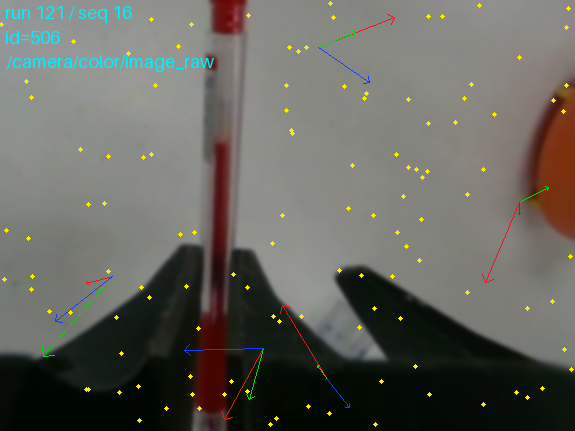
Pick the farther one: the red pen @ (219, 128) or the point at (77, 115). the point at (77, 115)
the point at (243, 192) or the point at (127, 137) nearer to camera the point at (127, 137)
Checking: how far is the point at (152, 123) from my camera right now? 26.9 cm
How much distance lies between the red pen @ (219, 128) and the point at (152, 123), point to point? 15.0 cm
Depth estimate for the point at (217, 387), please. 16.2 cm
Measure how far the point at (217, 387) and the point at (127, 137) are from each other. 14.6 cm
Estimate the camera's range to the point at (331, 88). 32.4 cm
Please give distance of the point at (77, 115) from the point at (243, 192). 10.2 cm
